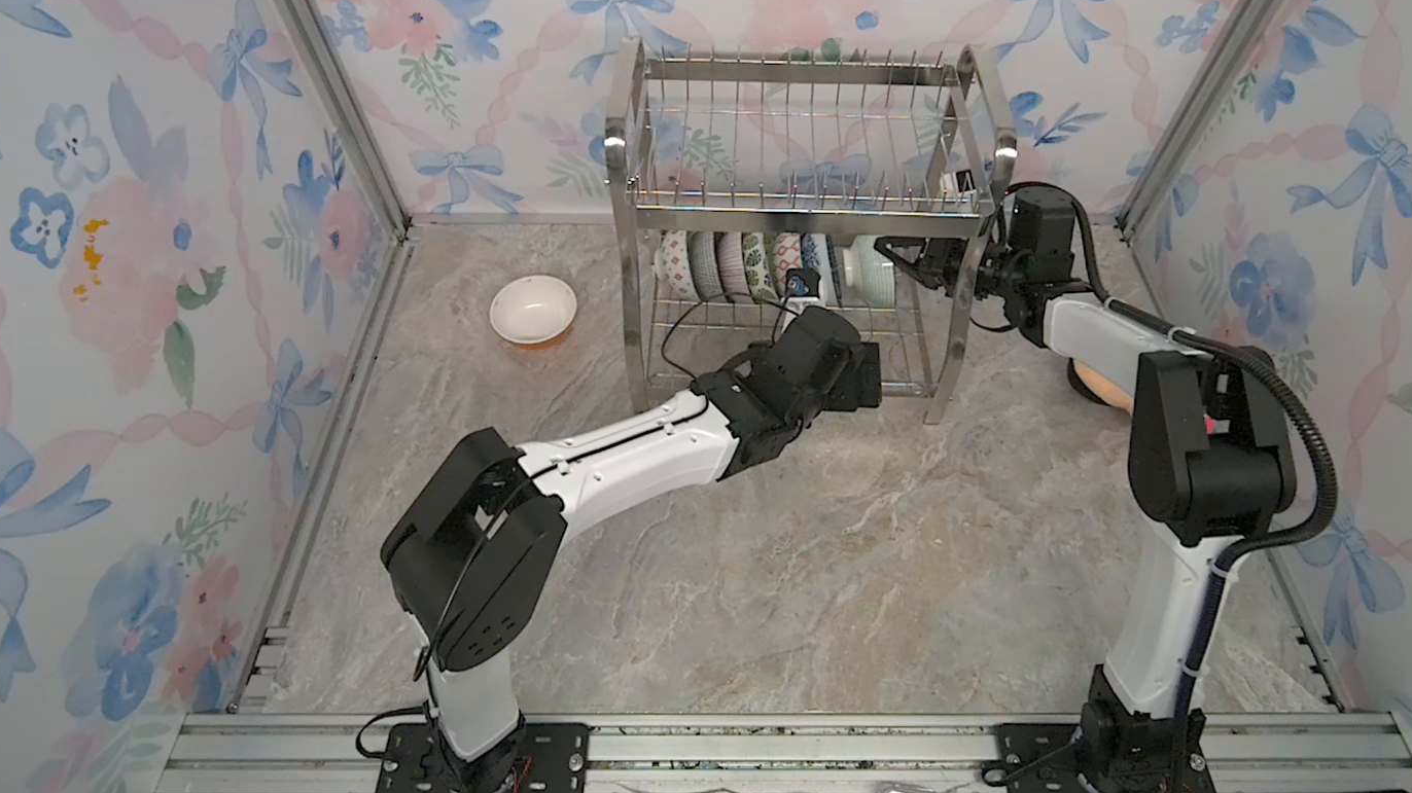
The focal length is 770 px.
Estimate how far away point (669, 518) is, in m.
0.919
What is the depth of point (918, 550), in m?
0.894
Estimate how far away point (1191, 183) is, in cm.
113.0
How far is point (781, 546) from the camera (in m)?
0.897
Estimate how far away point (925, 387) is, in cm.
99.1
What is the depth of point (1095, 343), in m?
0.685
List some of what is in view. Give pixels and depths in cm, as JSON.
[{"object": "green leaf pattern bowl", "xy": [755, 256], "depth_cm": 101.9}, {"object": "dark blue flower bowl", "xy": [706, 266], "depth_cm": 102.2}, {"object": "white orange bowl", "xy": [538, 313], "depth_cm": 108.4}, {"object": "green white patterned bowl", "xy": [676, 281], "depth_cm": 102.5}, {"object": "pink purple glass bowl", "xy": [734, 283], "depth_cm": 102.5}]
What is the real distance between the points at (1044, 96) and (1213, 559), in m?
0.722
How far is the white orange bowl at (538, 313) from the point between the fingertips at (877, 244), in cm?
47.8
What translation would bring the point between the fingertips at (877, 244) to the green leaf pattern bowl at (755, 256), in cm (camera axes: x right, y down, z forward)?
-14.7, 1.2, 6.8
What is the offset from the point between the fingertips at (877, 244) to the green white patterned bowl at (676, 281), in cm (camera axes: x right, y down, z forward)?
-25.3, 4.4, 7.4
